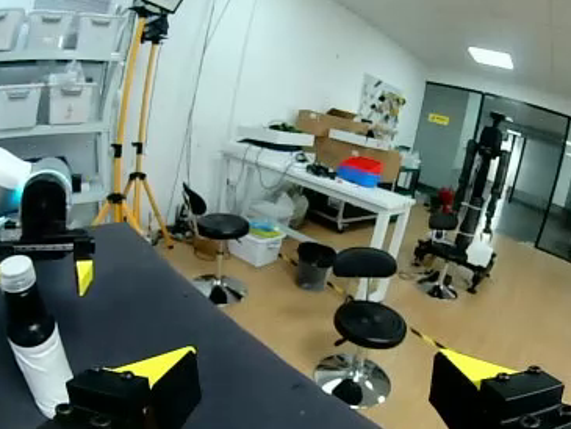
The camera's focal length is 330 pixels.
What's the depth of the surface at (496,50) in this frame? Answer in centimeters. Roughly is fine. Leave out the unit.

325

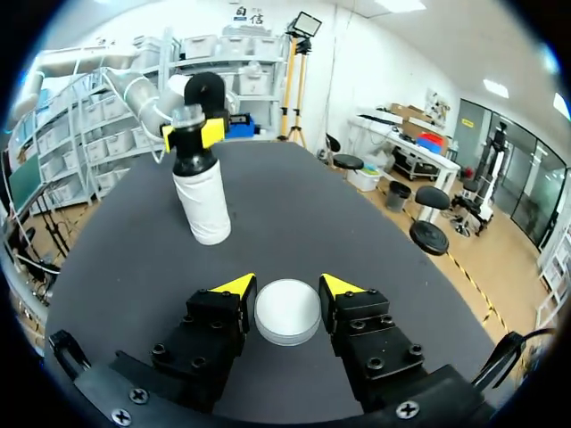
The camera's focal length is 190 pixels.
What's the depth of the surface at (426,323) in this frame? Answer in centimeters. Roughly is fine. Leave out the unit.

16

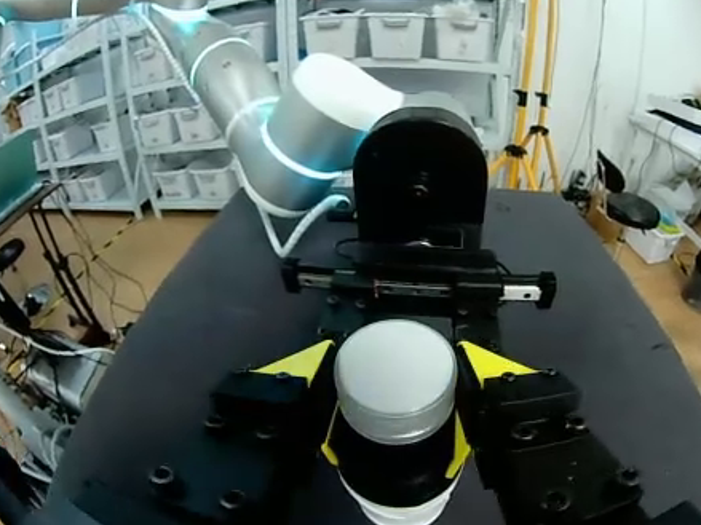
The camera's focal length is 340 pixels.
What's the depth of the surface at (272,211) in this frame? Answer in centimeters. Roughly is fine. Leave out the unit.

36

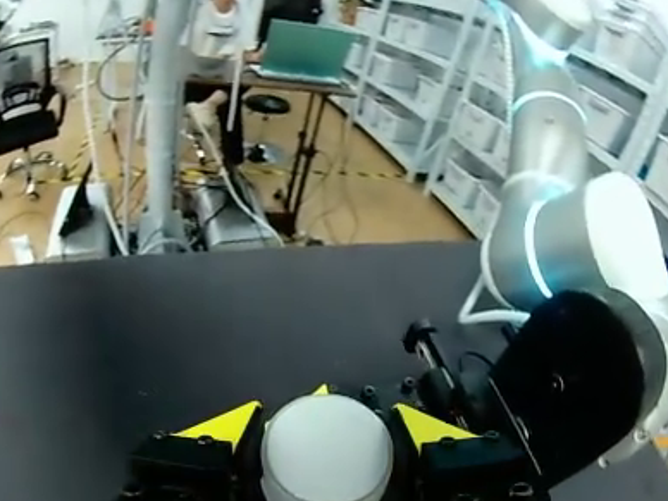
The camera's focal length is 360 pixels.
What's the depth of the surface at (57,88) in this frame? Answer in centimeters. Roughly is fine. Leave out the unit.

161

